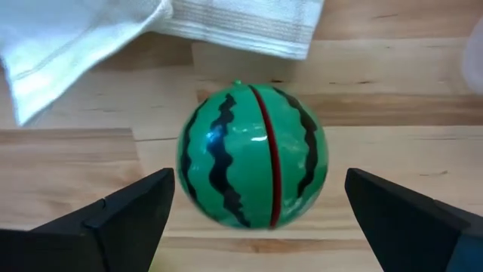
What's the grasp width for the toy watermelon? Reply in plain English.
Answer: About 5.6 centimeters.
